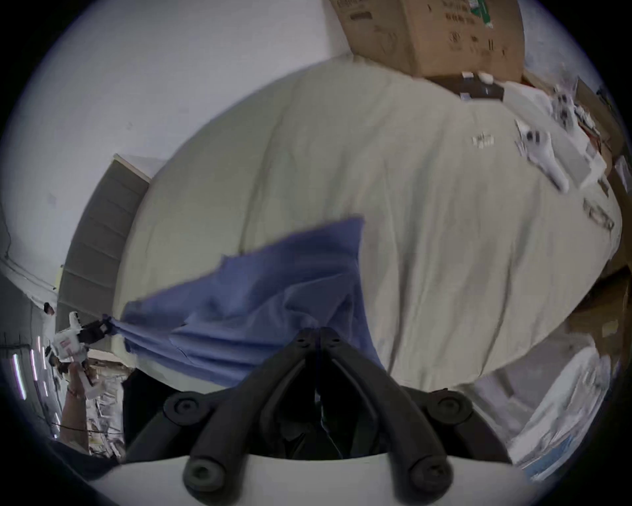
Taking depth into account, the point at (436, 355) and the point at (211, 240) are 0.34 meters apart.
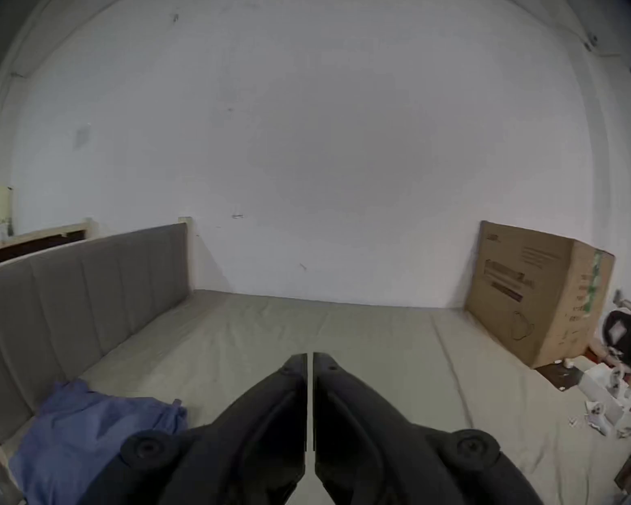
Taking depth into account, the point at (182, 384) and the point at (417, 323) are 0.92 meters apart.
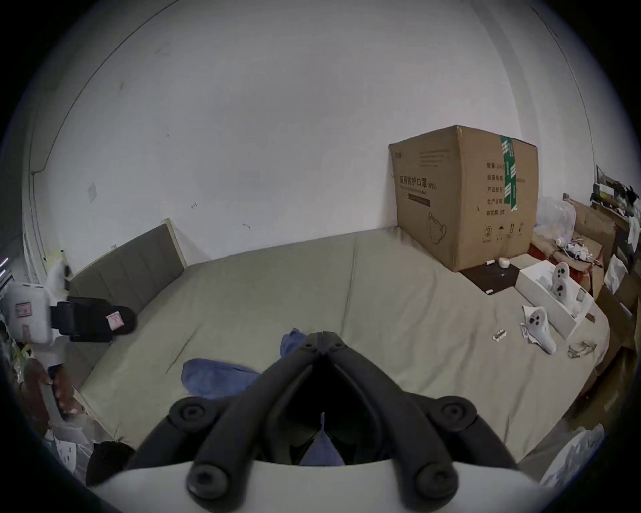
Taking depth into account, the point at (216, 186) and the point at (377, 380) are 1.24 meters apart.
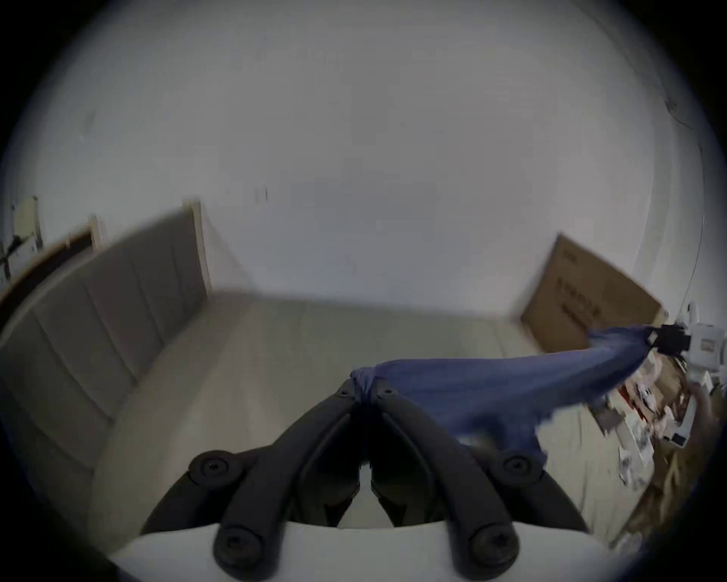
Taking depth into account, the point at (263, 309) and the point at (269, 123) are 0.60 meters apart.
